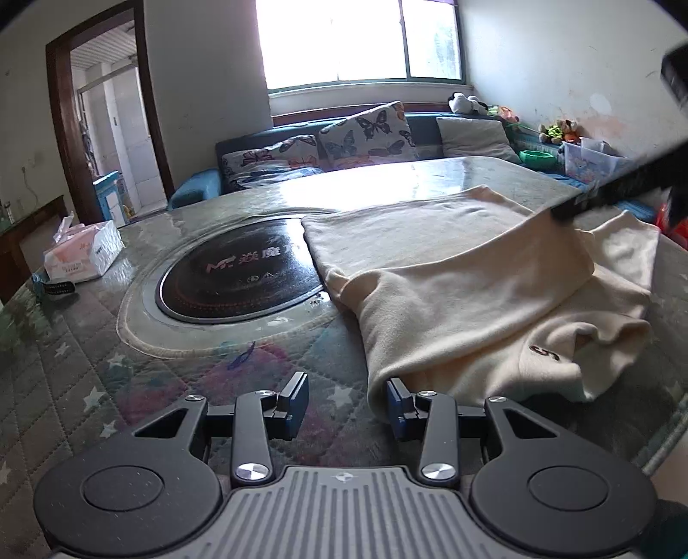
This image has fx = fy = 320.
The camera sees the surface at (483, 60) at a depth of 86.4 inches.
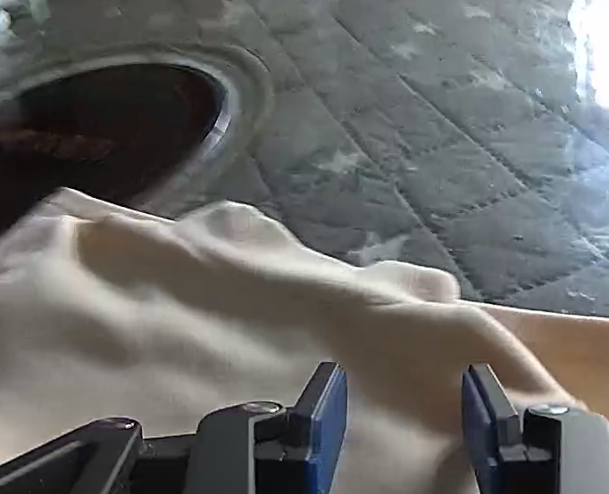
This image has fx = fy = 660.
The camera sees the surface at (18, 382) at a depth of 8.3 inches.
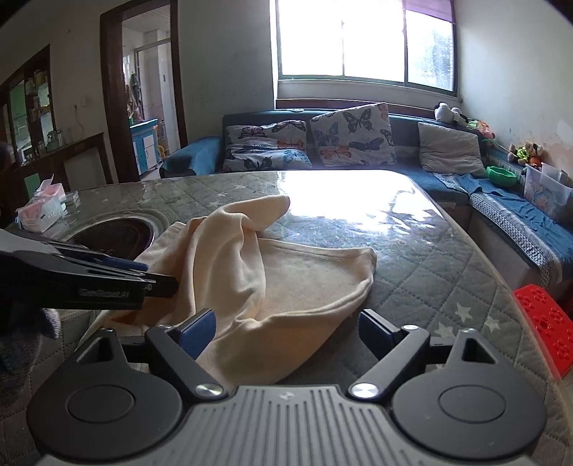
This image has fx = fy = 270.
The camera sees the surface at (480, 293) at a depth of 9.6 inches.
